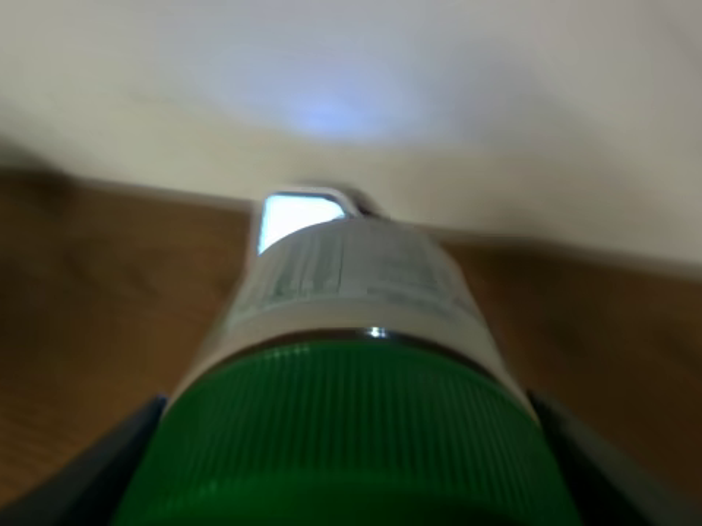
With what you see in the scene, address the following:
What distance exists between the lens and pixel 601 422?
404 mm

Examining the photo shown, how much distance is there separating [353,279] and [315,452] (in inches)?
1.41

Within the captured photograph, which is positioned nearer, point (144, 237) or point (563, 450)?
point (563, 450)

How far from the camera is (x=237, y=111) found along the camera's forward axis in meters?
0.413

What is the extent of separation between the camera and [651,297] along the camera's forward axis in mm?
458

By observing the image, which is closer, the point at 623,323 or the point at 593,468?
the point at 593,468

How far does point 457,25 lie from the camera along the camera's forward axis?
0.296 metres

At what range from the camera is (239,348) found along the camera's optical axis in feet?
0.240

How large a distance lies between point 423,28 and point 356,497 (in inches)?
12.20

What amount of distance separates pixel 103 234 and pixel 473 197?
41.8 centimetres

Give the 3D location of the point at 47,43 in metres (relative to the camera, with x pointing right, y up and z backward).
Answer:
(-0.258, 0.187, -0.392)

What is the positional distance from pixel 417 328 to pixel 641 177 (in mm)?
371

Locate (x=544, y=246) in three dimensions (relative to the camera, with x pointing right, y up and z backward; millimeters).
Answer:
(194, 17, -481)

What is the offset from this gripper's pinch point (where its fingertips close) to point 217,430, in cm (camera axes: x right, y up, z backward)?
(-1.4, 1.3, 3.5)

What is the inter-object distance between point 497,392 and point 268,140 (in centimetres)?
40.0

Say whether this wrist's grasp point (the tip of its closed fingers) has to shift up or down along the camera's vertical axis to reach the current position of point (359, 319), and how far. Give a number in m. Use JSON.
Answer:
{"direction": "up", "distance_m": 0.026}

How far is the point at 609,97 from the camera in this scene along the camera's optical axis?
315 millimetres

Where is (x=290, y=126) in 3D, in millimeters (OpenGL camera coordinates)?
(-53, 119, -411)

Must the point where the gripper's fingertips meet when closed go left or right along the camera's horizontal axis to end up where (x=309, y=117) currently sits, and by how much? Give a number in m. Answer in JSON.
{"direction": "left", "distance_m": 0.033}

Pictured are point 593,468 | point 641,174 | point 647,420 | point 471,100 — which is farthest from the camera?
point 647,420

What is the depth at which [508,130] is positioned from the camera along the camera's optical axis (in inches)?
14.17

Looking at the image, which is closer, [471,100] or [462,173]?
[471,100]

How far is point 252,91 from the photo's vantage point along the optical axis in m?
0.387

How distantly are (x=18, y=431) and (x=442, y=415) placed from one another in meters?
0.517

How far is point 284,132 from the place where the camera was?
1.381 ft

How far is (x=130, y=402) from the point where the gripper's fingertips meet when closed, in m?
0.415

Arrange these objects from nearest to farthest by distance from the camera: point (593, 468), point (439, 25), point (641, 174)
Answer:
point (593, 468), point (439, 25), point (641, 174)
